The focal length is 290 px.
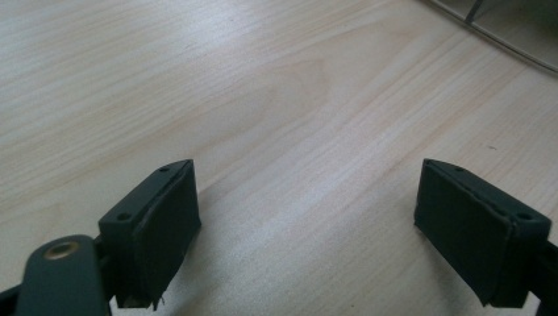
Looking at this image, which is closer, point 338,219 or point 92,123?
point 338,219

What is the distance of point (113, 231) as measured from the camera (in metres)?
0.061

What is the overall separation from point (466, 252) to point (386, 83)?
90mm

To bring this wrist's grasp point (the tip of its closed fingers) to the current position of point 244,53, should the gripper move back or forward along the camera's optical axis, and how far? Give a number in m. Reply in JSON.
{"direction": "forward", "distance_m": 0.034}

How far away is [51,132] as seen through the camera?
12.4 centimetres

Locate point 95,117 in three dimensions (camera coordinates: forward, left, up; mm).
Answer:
(127, 82, 18)

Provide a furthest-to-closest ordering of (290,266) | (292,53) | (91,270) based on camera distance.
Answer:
(292,53), (290,266), (91,270)

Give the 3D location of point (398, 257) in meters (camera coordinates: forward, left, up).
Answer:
(0.099, -0.041, -0.035)

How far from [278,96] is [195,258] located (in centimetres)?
7.8

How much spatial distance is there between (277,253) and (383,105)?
3.21 inches

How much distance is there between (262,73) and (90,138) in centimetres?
8.3

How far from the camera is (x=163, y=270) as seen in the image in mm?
71

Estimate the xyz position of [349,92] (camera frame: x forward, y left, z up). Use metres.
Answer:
(0.135, -0.033, 0.031)

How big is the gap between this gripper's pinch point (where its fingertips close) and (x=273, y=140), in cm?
2.1

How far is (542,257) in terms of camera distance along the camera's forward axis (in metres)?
0.058

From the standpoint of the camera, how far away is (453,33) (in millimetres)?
155

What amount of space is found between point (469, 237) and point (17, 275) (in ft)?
0.435

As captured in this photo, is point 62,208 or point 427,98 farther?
point 427,98

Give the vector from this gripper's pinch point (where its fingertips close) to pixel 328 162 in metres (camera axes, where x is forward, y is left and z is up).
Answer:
(0.003, -0.010, 0.006)

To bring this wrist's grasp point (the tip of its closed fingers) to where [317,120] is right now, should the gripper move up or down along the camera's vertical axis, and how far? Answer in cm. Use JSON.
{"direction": "up", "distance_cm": 2.4}

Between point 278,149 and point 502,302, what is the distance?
84 millimetres

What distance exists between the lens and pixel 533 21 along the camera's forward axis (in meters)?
0.157

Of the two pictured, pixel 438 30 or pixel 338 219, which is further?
pixel 438 30

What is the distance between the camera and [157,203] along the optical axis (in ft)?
0.226

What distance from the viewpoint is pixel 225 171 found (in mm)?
115

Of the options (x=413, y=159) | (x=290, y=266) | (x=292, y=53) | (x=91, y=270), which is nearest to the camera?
(x=91, y=270)

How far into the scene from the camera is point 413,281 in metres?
0.095
